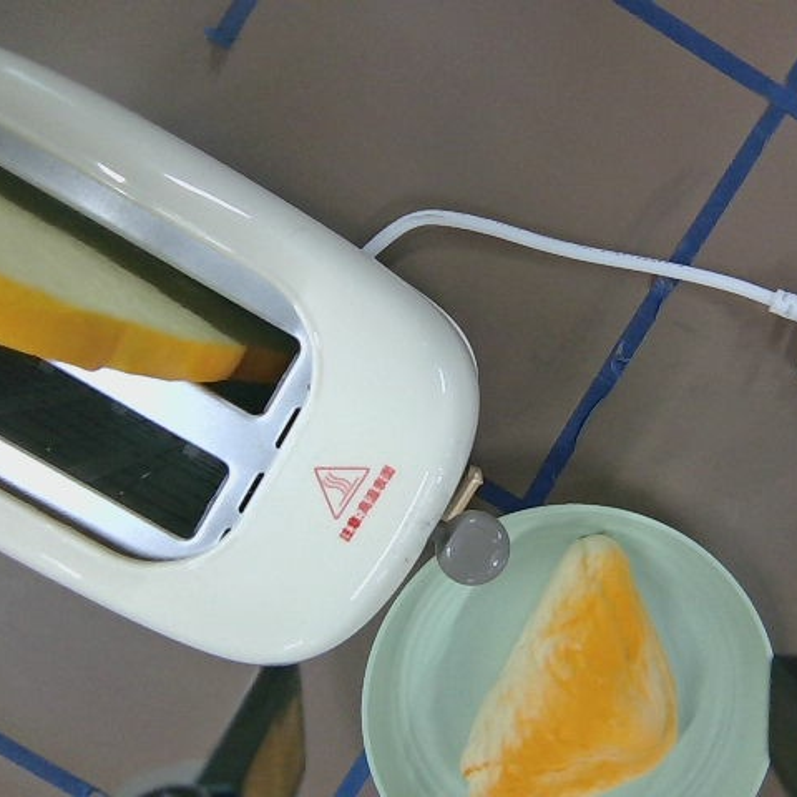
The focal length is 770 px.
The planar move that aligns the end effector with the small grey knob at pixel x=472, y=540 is 1.2 cm left and 0.3 cm up.
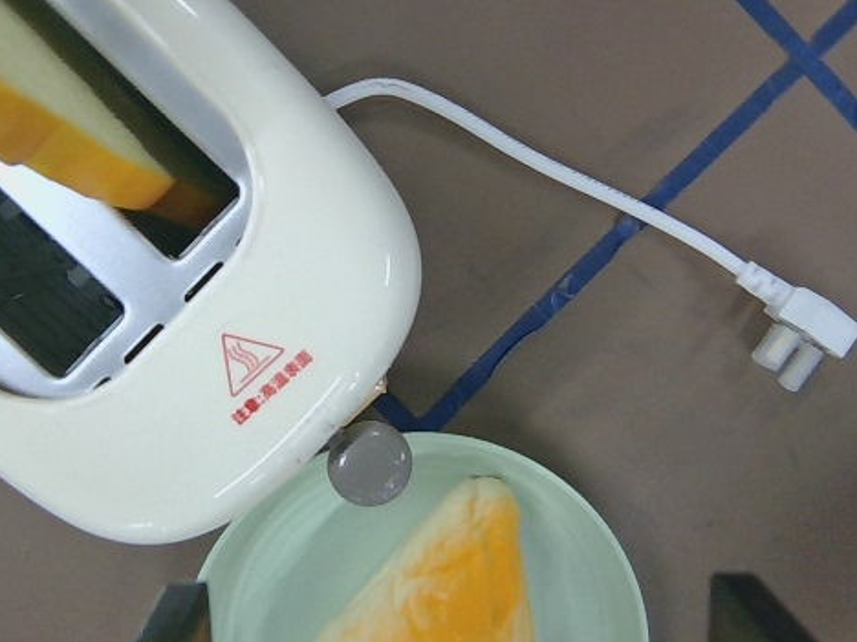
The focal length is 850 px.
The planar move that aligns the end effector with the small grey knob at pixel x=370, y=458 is 1.8 cm left and 0.3 cm up.
